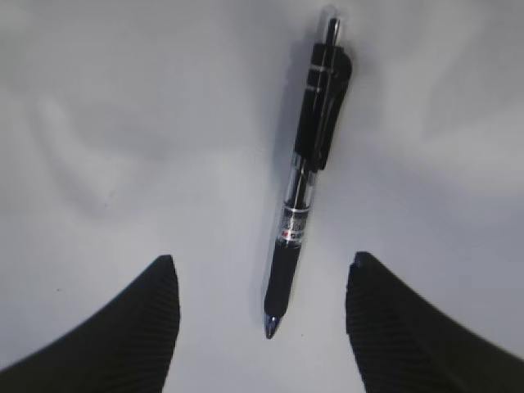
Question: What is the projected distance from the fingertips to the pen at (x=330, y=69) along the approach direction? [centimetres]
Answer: 5.0

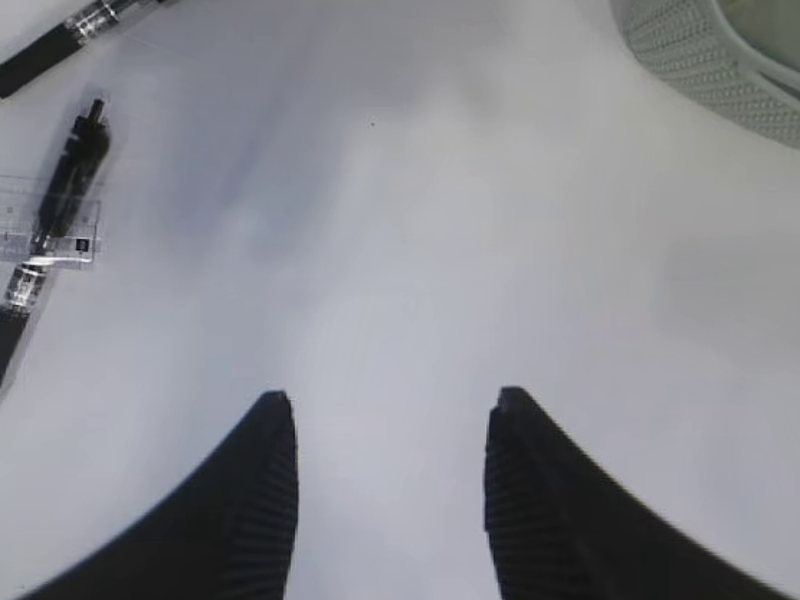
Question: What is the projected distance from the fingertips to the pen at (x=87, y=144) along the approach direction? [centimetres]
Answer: 18.7

